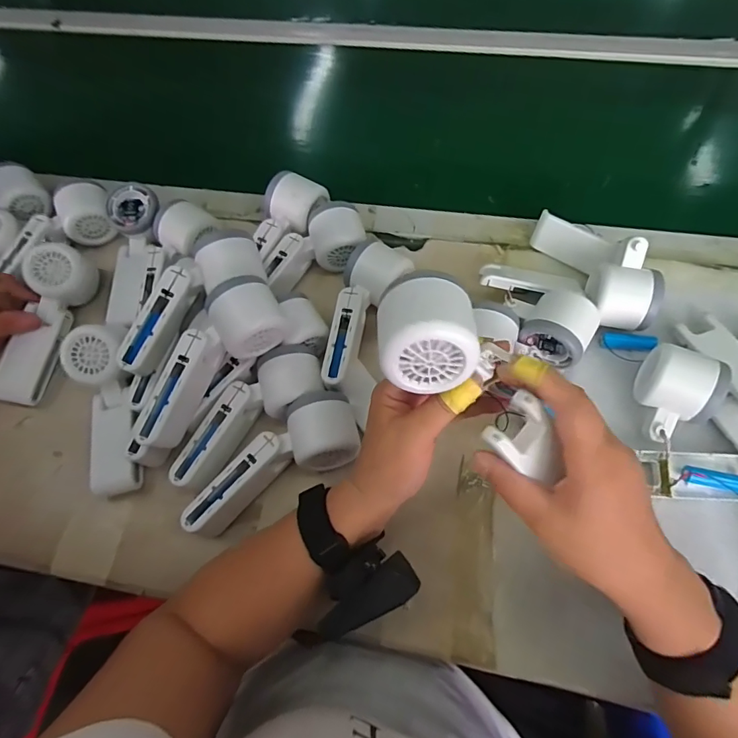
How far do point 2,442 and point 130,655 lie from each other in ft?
0.864

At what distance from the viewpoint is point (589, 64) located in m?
0.703

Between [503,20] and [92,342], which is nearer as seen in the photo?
[92,342]

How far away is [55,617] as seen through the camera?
0.539 m

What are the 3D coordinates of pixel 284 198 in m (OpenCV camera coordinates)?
(-0.089, -0.179, 0.483)

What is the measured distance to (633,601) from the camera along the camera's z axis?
0.248 metres

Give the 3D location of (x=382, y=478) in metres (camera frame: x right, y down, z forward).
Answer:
(0.009, 0.072, 0.302)

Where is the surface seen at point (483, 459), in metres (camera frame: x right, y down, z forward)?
(0.072, 0.057, 0.288)

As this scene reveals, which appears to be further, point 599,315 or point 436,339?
point 599,315

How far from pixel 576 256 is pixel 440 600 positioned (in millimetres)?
349

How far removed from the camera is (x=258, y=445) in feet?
1.287

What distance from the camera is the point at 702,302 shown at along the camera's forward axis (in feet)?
1.481

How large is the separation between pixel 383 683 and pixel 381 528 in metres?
0.166

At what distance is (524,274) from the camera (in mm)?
464

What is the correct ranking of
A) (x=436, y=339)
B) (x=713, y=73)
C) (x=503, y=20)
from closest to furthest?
(x=436, y=339) < (x=713, y=73) < (x=503, y=20)

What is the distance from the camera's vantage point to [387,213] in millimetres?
536

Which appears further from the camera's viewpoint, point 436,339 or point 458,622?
point 458,622

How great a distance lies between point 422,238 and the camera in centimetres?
51.9

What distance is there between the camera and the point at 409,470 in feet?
0.989

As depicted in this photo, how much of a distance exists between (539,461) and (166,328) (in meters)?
0.323

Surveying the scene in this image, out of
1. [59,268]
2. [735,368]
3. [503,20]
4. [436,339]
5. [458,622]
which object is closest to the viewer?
[436,339]

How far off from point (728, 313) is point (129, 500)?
58.6 cm

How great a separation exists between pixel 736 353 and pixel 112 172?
1370mm
